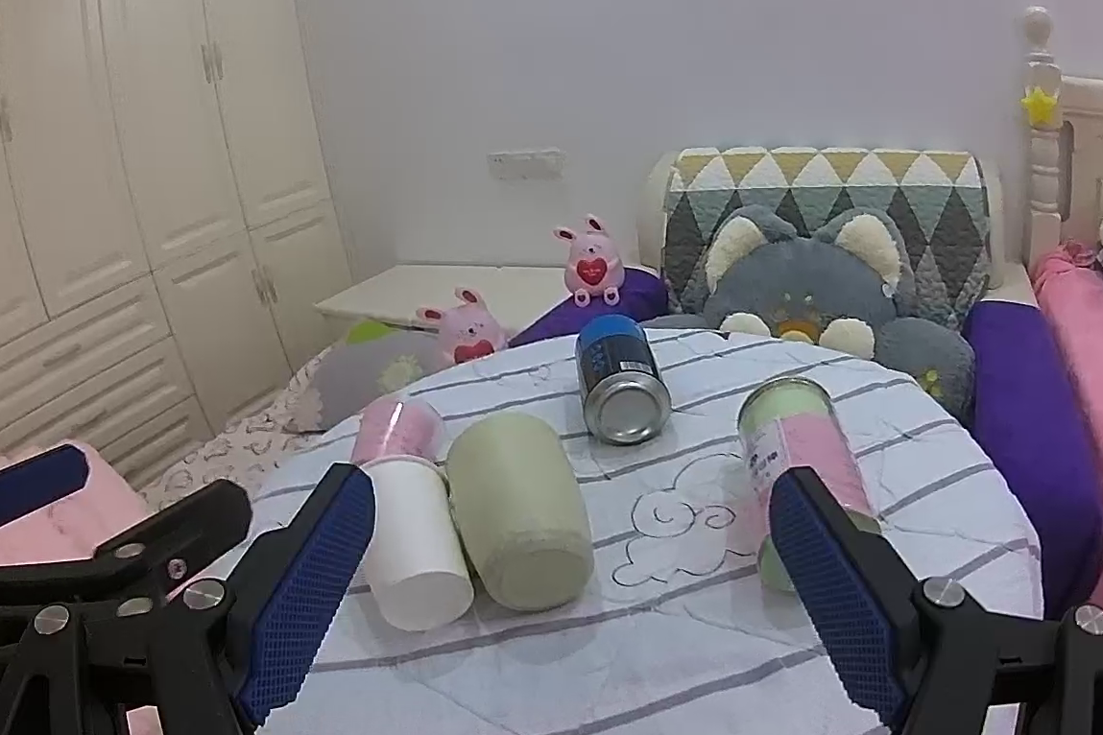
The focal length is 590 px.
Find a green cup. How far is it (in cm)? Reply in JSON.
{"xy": [518, 508], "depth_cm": 29.7}
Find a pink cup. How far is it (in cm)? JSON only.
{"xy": [395, 425], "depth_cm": 41.0}
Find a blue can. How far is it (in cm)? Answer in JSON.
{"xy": [625, 395], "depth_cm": 42.1}
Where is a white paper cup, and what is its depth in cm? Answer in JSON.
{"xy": [417, 573], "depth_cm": 27.1}
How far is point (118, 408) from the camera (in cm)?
145.9
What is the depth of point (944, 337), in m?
0.775
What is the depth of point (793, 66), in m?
1.101
